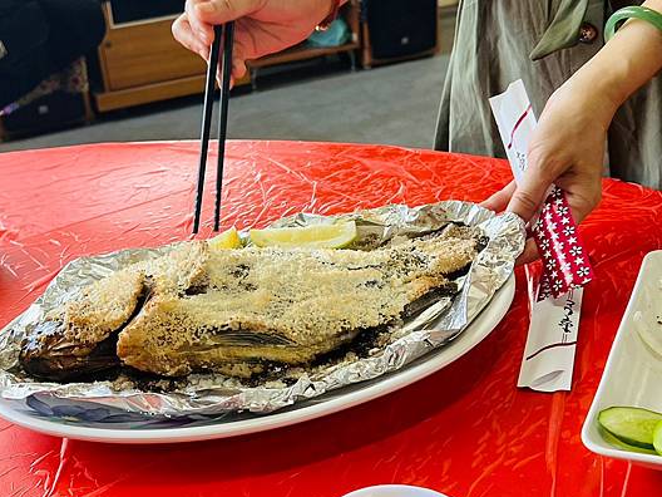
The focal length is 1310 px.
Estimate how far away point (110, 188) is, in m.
1.244
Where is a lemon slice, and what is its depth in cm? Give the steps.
Pixel: (306, 236)
Opposite edges: (250, 237), (355, 234)
Span in the image = √((355 - 250)² + (237 - 234)²) = 105 px
Real span ≈ 8.0 cm
Distance from the camera = focal length · real span / span in the image = 1310 · 8.0 / 105 = 99.8 cm
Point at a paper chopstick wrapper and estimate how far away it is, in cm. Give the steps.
Pixel: (553, 254)
Opposite edges: (520, 80), (566, 389)
Span in the image = √((566 - 520)² + (389 - 80)²) = 312 px
Real span ≈ 22.2 cm
Distance from the camera = focal length · real span / span in the image = 1310 · 22.2 / 312 = 93.2 cm
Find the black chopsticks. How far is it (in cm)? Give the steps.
Pixel: (208, 112)
Opposite edges: (196, 232), (223, 24)
Span in the image = √((223 - 196)² + (232 - 24)²) = 210 px
Real span ≈ 17.2 cm
Distance from the camera = focal length · real span / span in the image = 1310 · 17.2 / 210 = 107.3 cm
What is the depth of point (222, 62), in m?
1.074
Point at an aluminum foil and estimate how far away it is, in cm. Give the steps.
Pixel: (287, 382)
Opposite edges: (5, 397), (513, 265)
Span in the image = √((513 - 5)² + (397 - 265)²) = 525 px
Real span ≈ 33.9 cm
Distance from the camera = focal length · real span / span in the image = 1310 · 33.9 / 525 = 84.6 cm
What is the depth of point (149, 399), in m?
0.816
